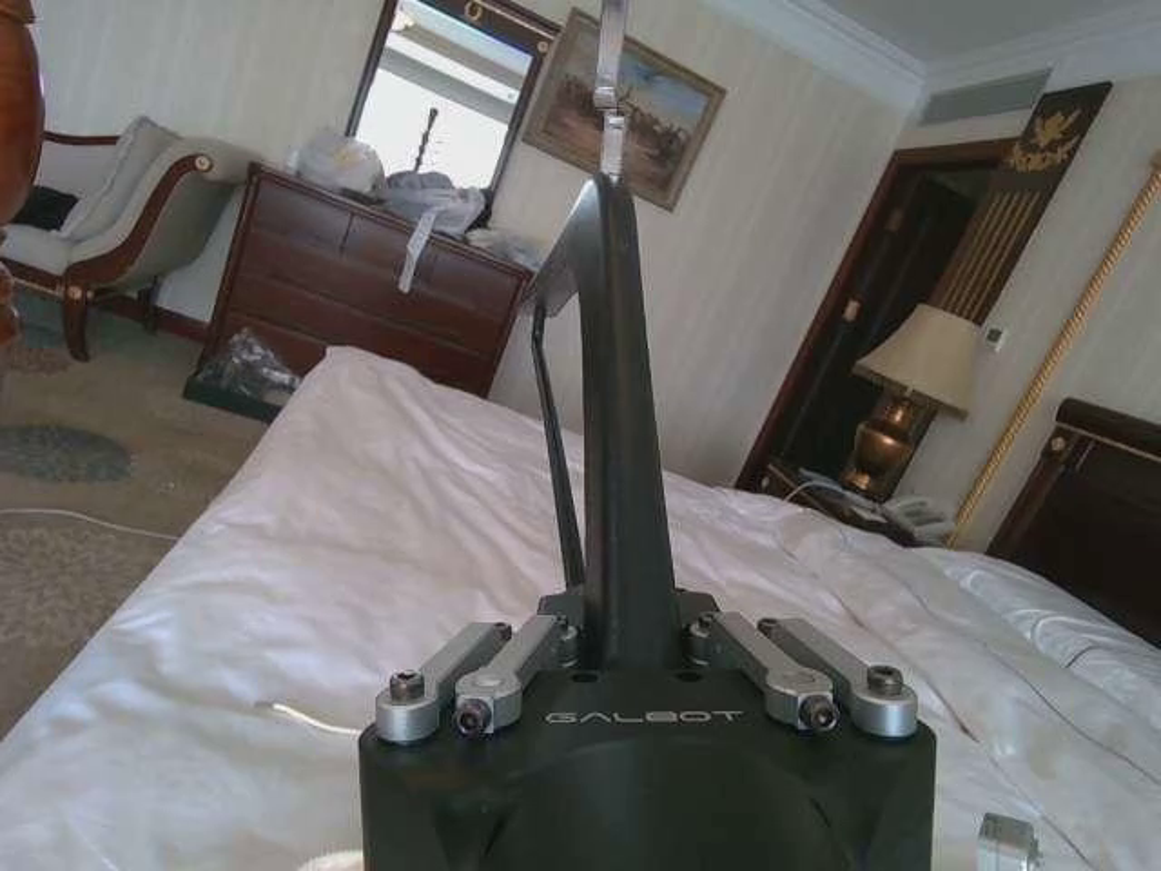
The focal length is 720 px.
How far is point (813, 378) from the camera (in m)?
3.83
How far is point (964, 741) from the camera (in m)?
0.96
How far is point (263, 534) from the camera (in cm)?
76.7
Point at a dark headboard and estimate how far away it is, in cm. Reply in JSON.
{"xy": [1082, 525], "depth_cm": 206.3}
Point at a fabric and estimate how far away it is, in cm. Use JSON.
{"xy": [142, 140], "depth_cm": 246.8}
